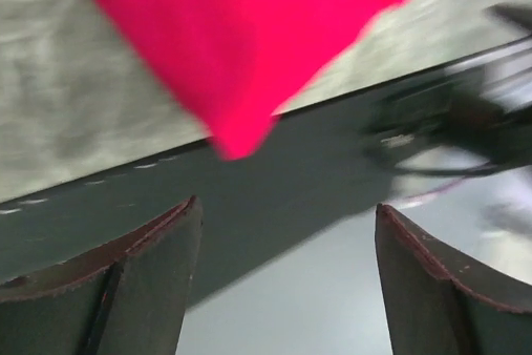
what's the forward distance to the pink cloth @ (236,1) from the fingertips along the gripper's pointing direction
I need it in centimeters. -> 12.2 cm
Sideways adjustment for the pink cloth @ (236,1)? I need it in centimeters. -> left 3.1 cm
